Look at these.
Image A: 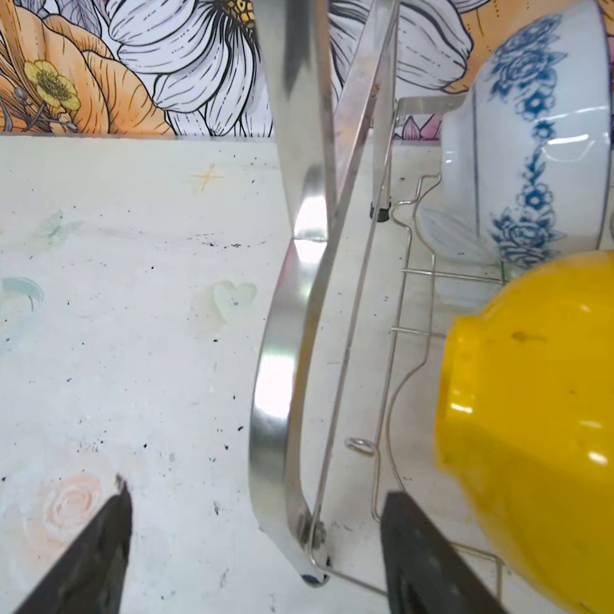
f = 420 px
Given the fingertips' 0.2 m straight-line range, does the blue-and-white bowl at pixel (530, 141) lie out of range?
Nope

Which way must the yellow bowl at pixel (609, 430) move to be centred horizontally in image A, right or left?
Left

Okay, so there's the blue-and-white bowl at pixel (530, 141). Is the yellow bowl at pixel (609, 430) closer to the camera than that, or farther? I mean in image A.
Closer

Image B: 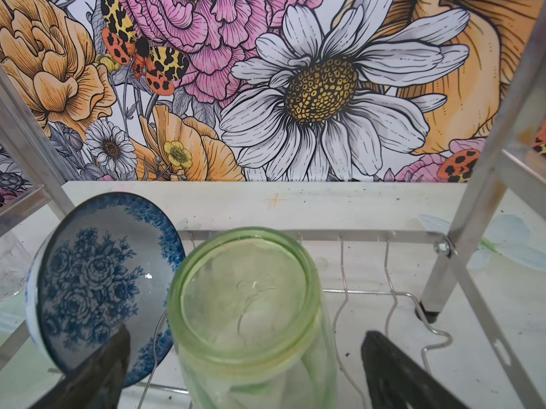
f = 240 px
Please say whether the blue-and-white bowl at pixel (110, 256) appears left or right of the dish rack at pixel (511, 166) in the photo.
Left

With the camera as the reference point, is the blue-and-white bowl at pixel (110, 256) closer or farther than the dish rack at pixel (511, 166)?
Farther

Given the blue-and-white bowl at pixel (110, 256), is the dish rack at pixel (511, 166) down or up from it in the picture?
Up

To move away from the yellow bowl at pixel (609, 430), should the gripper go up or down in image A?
Down

